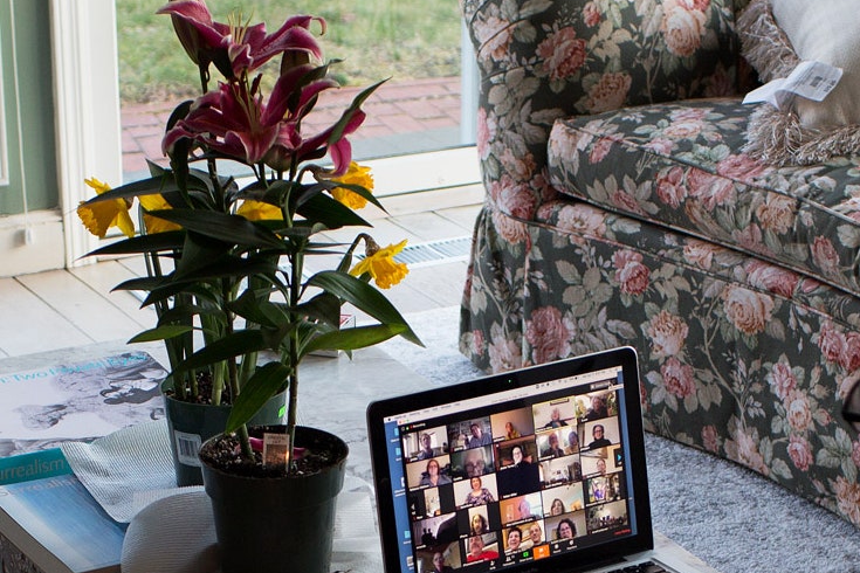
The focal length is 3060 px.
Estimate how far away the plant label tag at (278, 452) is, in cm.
322.7
